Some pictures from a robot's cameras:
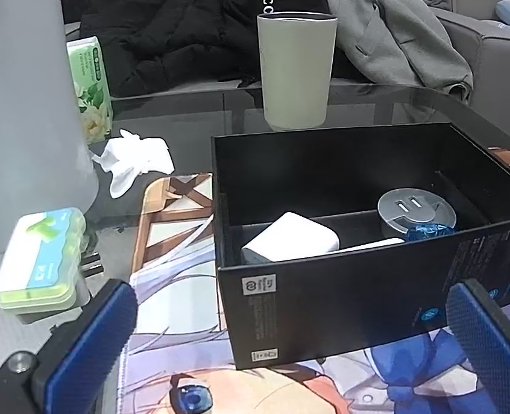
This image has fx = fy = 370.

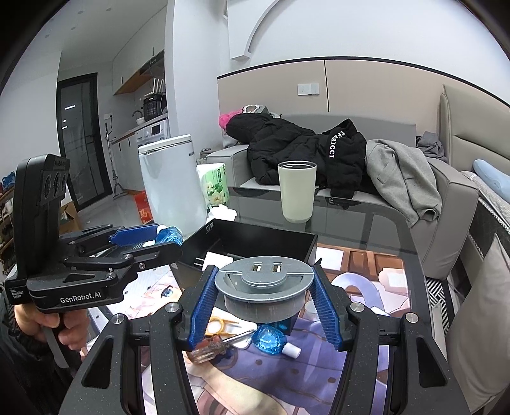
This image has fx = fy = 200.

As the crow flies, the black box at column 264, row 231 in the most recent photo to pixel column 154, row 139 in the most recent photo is 1.670 m.
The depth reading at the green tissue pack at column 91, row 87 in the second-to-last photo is 0.364 m.
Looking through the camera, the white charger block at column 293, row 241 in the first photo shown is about 0.207 m away.
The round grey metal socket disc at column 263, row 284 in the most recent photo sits 0.102 m from the camera.
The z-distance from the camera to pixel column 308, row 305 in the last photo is 0.242 m.
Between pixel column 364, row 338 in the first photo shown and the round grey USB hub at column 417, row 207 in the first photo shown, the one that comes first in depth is pixel column 364, row 338 in the first photo shown.
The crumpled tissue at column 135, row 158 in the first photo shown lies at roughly 0.341 m from the camera.
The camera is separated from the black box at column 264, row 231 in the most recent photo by 0.294 m.
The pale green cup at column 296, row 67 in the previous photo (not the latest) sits 0.352 m from the camera.
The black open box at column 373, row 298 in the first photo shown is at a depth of 0.152 m.
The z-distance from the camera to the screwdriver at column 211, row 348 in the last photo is 0.171 m.
